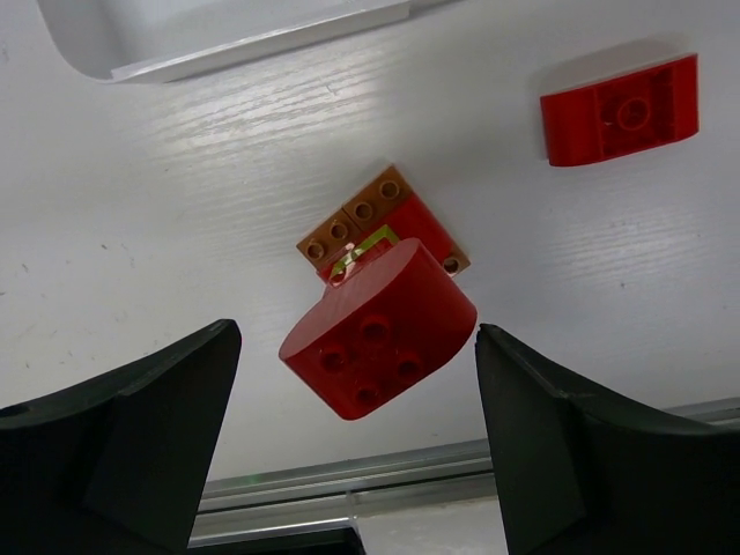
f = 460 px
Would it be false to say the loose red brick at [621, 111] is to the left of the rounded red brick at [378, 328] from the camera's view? Yes.
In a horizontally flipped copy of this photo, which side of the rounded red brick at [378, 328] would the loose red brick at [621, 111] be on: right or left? Left.
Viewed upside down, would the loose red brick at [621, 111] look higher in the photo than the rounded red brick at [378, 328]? No.
